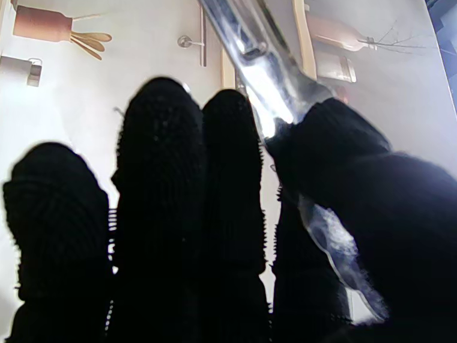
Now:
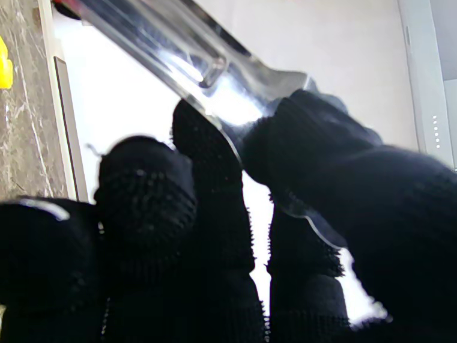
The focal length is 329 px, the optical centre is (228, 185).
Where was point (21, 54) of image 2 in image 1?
out of view
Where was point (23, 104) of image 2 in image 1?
out of view
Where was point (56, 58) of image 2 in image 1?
out of view
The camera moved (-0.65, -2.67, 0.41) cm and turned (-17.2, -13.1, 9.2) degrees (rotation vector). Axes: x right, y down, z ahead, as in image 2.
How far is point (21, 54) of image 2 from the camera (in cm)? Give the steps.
Same point in image 1: out of view, so can't triangulate
Depth by eye ≈ 42.9 cm
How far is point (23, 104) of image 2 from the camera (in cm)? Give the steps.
Same point in image 1: out of view, so can't triangulate
Depth by eye ≈ 41.7 cm
